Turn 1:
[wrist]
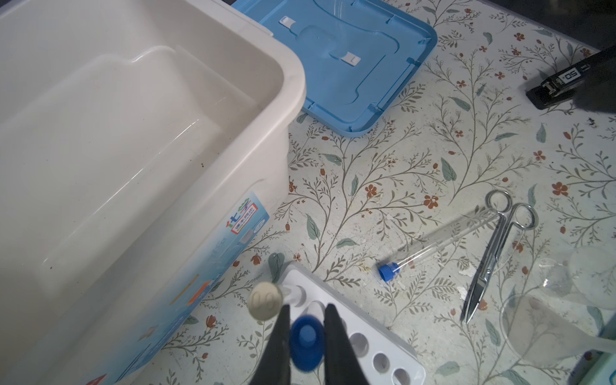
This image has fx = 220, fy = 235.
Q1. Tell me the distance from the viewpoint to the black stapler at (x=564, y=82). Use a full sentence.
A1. The black stapler at (x=564, y=82) appears at a camera distance of 287 millimeters.

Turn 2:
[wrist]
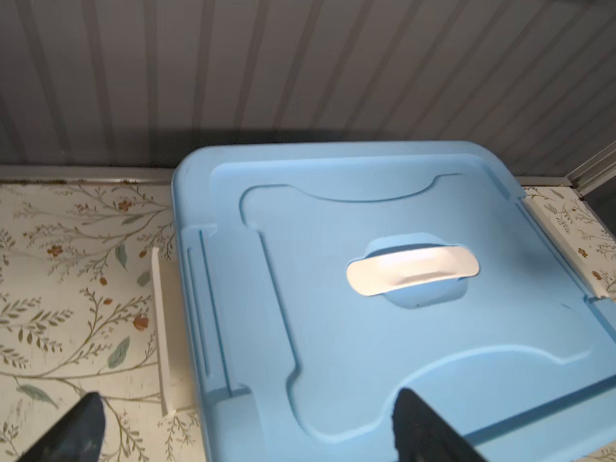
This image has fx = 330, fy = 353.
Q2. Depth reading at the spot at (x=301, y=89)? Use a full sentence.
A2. In camera coordinates, the spot at (x=301, y=89) has a depth of 432 millimeters.

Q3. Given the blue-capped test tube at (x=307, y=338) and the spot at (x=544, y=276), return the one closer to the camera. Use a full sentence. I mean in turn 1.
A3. Of the blue-capped test tube at (x=307, y=338) and the spot at (x=544, y=276), the lower depth value goes to the blue-capped test tube at (x=307, y=338).

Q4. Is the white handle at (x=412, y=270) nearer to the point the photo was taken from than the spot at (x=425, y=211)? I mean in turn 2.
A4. Yep

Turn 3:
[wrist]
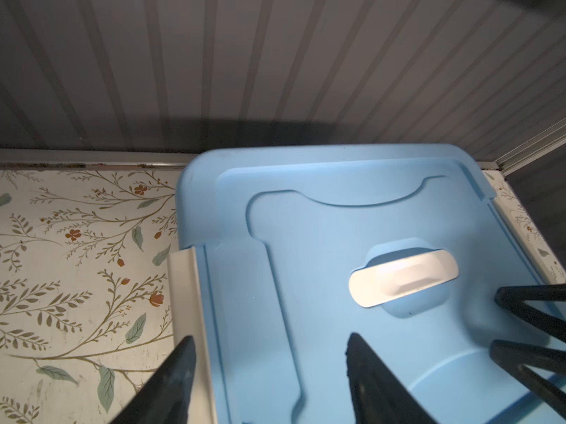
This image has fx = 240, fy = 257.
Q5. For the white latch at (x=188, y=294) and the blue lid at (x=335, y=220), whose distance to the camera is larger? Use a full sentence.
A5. As for the white latch at (x=188, y=294) and the blue lid at (x=335, y=220), the farther away is the blue lid.

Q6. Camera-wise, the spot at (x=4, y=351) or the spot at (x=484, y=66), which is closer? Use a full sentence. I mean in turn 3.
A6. Looking at the spot at (x=4, y=351) and the spot at (x=484, y=66), the camera sits closer to the spot at (x=4, y=351).

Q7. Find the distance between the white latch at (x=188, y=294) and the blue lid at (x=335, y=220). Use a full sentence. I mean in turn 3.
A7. From the white latch at (x=188, y=294) to the blue lid at (x=335, y=220) it is 118 millimeters.

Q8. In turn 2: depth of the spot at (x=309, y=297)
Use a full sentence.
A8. The spot at (x=309, y=297) has a depth from the camera of 216 millimeters.

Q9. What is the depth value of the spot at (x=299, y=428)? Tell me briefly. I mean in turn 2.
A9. The spot at (x=299, y=428) sits 176 millimeters from the camera.

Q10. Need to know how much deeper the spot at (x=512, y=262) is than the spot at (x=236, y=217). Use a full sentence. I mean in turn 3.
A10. The spot at (x=512, y=262) sits deeper in the scene than the spot at (x=236, y=217), by 76 millimeters.

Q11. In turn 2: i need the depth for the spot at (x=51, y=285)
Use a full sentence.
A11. In camera coordinates, the spot at (x=51, y=285) has a depth of 310 millimeters.

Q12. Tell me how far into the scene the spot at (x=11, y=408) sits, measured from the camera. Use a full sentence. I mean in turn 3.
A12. The spot at (x=11, y=408) appears at a camera distance of 206 millimeters.

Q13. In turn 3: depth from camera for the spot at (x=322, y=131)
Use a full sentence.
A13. The spot at (x=322, y=131) appears at a camera distance of 439 millimeters.

